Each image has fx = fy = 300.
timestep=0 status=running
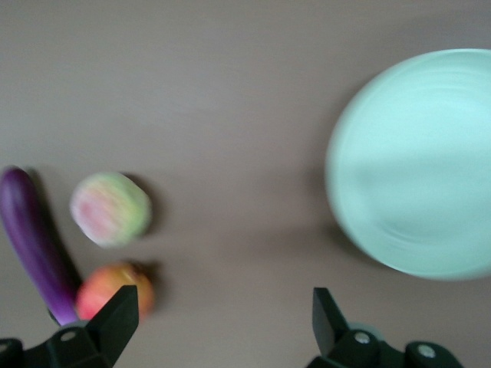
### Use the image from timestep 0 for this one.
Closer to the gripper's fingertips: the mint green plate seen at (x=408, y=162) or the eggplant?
The mint green plate.

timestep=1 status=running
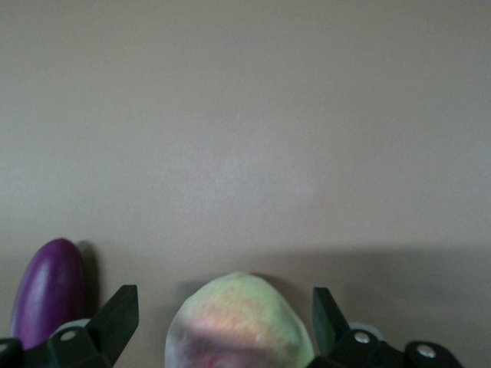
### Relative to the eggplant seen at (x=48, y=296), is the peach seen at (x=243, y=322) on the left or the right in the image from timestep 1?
Right.

